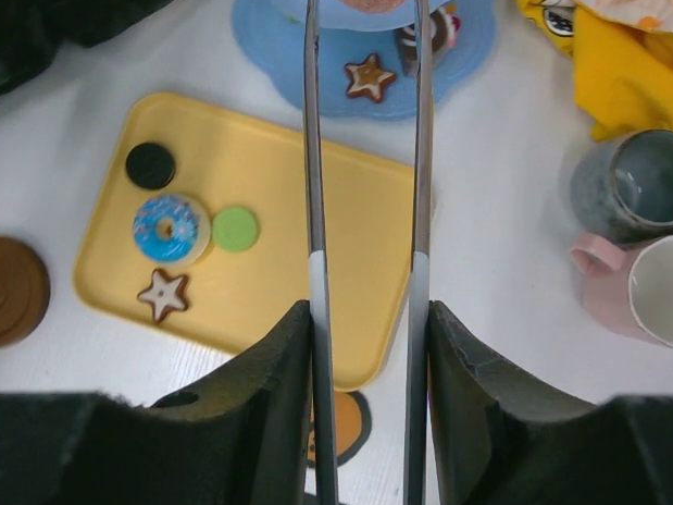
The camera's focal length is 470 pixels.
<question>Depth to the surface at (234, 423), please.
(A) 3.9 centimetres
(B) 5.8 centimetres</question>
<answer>(B)</answer>
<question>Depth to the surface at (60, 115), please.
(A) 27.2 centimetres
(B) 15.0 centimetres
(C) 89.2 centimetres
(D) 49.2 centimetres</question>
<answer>(D)</answer>
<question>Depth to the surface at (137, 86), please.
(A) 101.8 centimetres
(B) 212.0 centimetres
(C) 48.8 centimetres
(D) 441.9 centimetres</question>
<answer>(C)</answer>
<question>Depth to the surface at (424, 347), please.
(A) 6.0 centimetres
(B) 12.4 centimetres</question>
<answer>(B)</answer>
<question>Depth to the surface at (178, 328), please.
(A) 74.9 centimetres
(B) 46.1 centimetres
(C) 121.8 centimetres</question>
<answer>(B)</answer>
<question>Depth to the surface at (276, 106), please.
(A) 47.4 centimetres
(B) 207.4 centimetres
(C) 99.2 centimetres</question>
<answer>(A)</answer>
